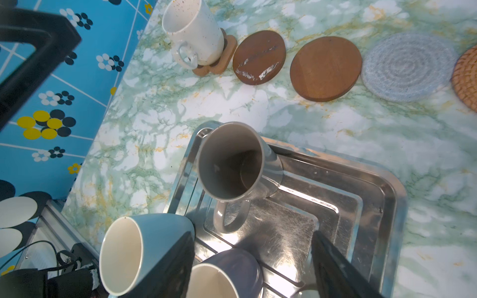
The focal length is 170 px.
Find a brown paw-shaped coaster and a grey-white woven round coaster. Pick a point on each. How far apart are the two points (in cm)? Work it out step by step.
Brown paw-shaped coaster: pixel (217, 67), depth ≈ 36.5 cm
Grey-white woven round coaster: pixel (408, 65), depth ≈ 23.5 cm
Gap in the image plane ≈ 30.0 cm
Depth gap = 36.5 − 23.5 = 13.0 cm
Straight-line distance = √(gap in the image plane² + depth gap²) = √(30.0² + 13.0²) = 32.7 cm
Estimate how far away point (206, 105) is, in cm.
36.0
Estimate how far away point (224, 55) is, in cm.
36.7
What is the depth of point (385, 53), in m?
0.250
